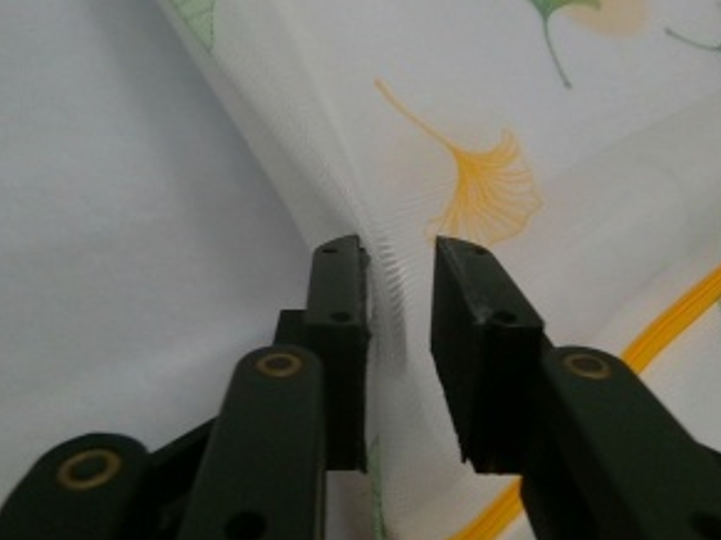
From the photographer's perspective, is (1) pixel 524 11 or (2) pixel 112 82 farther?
(1) pixel 524 11

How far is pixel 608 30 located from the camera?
0.214 metres

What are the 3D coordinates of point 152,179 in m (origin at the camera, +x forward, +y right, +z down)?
(0.134, -0.052, -0.023)

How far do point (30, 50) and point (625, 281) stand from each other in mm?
183

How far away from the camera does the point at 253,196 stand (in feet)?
0.442

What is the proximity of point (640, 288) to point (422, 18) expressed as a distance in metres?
0.114

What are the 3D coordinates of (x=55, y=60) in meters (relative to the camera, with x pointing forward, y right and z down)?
(0.131, -0.076, -0.052)

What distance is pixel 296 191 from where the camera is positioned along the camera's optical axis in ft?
0.390

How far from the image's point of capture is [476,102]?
17.5 centimetres

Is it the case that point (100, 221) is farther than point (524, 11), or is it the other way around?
point (524, 11)

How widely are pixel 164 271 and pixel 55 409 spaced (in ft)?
0.127

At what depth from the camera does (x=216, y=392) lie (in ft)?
0.421

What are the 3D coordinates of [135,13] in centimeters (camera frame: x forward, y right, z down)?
(14.0, -5.9, -6.8)

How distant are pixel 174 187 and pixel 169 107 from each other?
0.021 metres

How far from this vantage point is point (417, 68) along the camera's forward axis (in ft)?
0.547

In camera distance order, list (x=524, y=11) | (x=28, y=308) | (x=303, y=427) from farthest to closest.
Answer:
(x=524, y=11) → (x=28, y=308) → (x=303, y=427)

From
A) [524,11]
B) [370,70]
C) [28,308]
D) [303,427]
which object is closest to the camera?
[303,427]

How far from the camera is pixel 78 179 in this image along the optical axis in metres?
0.127

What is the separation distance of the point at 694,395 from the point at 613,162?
0.280 feet

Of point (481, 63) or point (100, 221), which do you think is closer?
point (100, 221)

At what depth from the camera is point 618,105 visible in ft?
0.678

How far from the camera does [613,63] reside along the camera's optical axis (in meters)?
0.212

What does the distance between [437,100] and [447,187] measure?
0.096 ft
